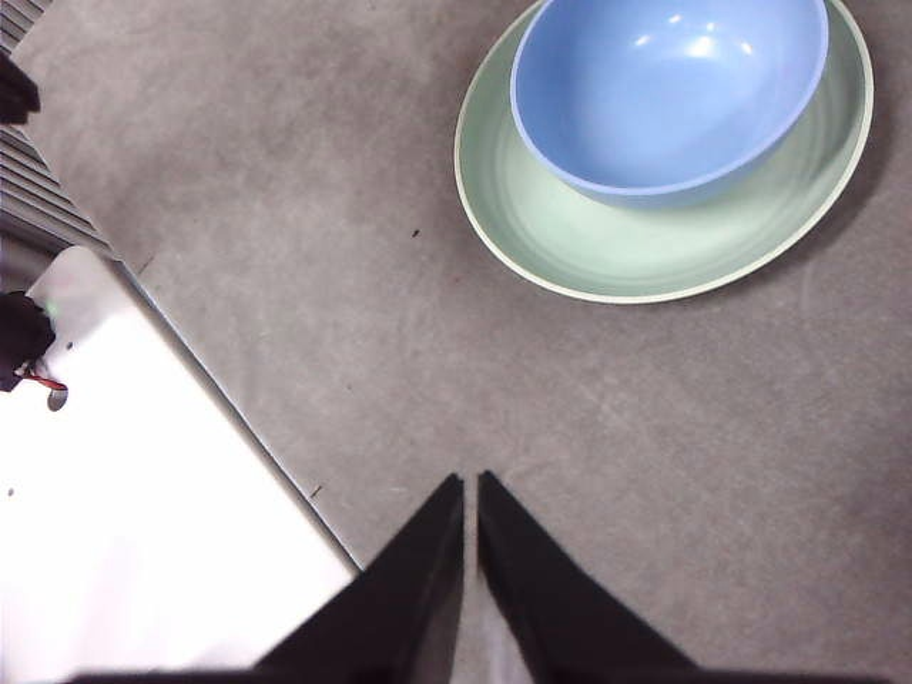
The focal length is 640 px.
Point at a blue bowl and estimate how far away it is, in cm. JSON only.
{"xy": [650, 103], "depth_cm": 34.1}
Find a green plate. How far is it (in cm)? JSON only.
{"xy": [590, 250], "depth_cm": 33.2}
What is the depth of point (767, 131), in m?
0.301
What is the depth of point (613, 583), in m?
0.287
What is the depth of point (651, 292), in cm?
30.1
